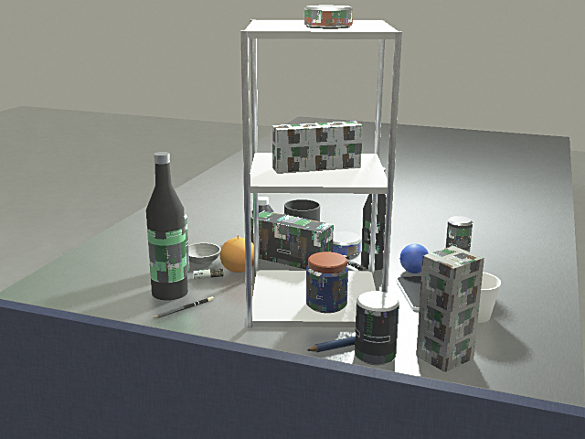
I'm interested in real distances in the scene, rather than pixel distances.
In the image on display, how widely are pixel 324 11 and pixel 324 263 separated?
0.466 m

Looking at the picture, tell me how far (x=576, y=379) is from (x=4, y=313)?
92.0 cm

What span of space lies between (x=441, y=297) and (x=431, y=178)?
116.6cm

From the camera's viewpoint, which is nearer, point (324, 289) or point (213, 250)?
point (324, 289)

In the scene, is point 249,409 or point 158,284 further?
point 158,284

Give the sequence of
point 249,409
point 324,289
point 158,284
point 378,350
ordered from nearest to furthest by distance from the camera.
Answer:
point 249,409
point 378,350
point 324,289
point 158,284

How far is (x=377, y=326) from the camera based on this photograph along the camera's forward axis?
1207 millimetres

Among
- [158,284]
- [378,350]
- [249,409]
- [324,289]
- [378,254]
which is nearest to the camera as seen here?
[249,409]

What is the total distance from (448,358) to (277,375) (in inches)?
16.34

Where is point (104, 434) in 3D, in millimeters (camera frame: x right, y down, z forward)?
(-276, 316, 1048)

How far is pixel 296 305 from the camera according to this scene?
56.00 inches

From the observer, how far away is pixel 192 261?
5.333 feet

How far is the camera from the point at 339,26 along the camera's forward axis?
3.994 ft

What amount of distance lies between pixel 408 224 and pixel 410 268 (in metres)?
0.344

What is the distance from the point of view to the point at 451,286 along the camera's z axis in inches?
45.82

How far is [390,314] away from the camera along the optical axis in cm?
120.5

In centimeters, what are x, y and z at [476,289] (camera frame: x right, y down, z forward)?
(31.1, 11.8, 120.5)

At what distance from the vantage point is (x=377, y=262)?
161.3 cm

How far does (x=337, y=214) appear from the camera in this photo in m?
1.976

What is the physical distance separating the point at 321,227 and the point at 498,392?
80.8 centimetres

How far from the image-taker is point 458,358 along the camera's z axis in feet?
4.030

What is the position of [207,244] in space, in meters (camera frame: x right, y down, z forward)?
(-0.200, 0.060, 1.693)
